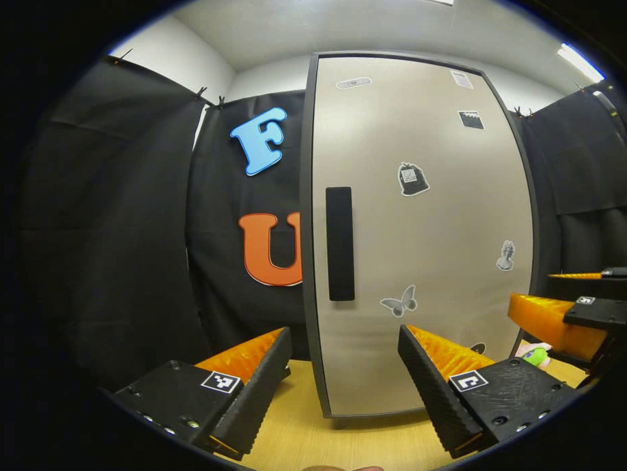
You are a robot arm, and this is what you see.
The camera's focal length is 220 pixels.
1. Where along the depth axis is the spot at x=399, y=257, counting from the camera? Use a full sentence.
The estimated depth of the spot at x=399, y=257 from the camera is 24.8 centimetres.
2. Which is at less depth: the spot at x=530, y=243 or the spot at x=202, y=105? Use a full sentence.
Between the spot at x=530, y=243 and the spot at x=202, y=105, the one that comes first in depth is the spot at x=530, y=243.
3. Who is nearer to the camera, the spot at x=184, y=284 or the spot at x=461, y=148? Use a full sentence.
Between the spot at x=184, y=284 and the spot at x=461, y=148, the one closer to the camera is the spot at x=461, y=148.
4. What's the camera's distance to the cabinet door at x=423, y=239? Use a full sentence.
The distance from the camera to the cabinet door at x=423, y=239 is 24.4 centimetres.
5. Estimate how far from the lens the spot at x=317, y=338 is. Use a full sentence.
The image puts the spot at x=317, y=338 at a depth of 26.8 centimetres.
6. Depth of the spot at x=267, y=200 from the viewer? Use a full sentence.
The scene depth at the spot at x=267, y=200 is 78.0 centimetres.
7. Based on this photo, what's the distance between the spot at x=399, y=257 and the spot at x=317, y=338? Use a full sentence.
From the spot at x=399, y=257 to the spot at x=317, y=338 it is 16.5 centimetres.
